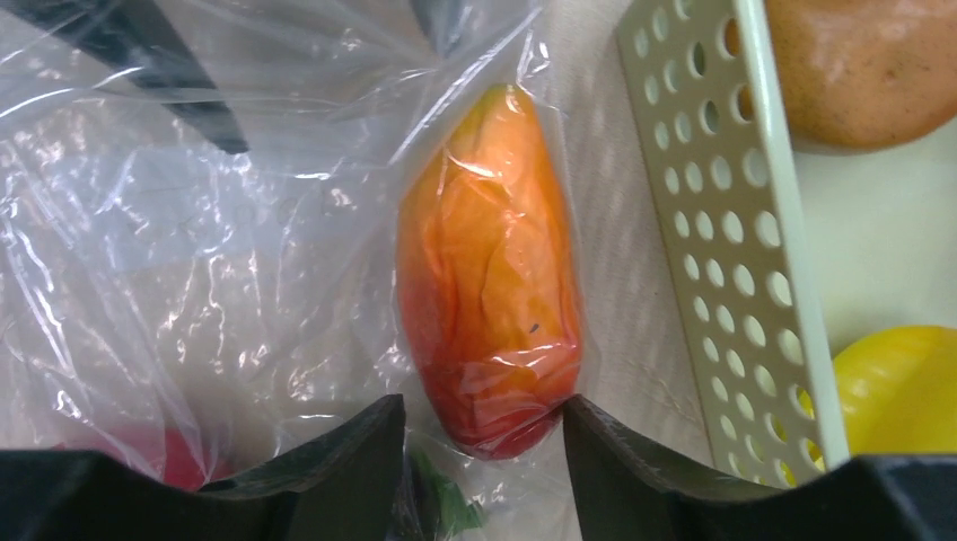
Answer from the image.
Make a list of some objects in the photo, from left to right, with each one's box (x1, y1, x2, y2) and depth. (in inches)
- clear plastic bag: [0, 0, 573, 539]; 6.8 in
- dark green vegetable: [387, 447, 485, 541]; 7.3 in
- red fruit: [396, 86, 580, 459]; 4.9 in
- light green plastic basket: [618, 0, 848, 487]; 4.9 in
- brown potato: [766, 0, 957, 150]; 5.1 in

